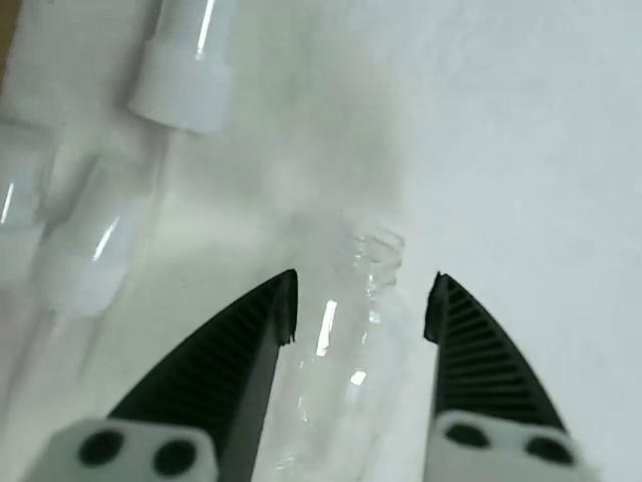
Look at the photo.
Input: what is distance of the point at column 148, row 420 to the camera
Measure in inches. A rough figure will do. Spell it out.
Output: three inches
Input: what is distance of the point at column 369, row 68 to the camera
Measure in inches. A rough figure will do. Spell it out.
Output: five inches
Input: what is distance of the point at column 556, row 48 to the camera
Measure in inches. A rough figure will do. Spell it out.
Output: six inches
Input: what is distance of the point at column 528, row 430 to the camera
Measure in inches. A rough figure will do. Spell it out.
Output: three inches
Input: what is distance of the point at column 140, row 17 to the camera
Measure in inches. A rough figure will do. Spell it out.
Output: five inches
Input: what is distance of the point at column 599, row 60 to the camera
Measure in inches. A rough figure will do. Spell it out.
Output: six inches
